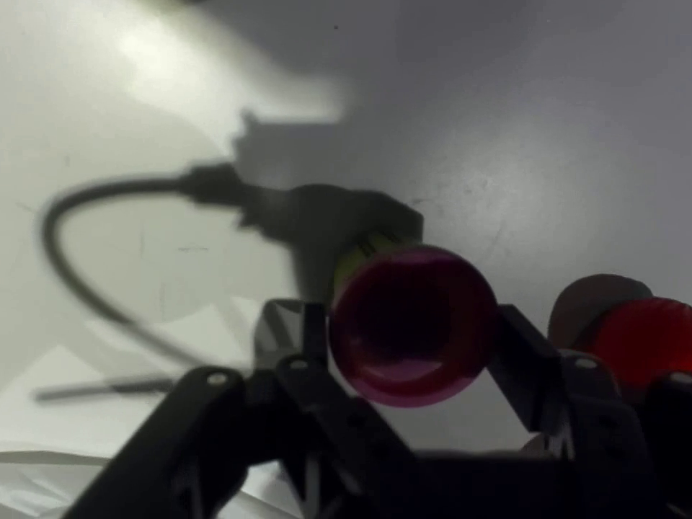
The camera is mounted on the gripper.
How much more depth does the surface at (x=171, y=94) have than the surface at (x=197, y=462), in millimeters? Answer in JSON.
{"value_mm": 87}
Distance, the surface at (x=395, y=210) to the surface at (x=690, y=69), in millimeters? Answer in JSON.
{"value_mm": 117}
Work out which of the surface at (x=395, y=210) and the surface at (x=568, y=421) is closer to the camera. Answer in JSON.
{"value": "surface at (x=568, y=421)"}
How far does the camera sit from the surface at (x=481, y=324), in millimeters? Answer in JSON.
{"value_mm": 160}
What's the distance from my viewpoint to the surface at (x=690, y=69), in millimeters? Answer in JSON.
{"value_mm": 200}
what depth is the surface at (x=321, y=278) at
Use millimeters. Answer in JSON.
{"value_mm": 207}
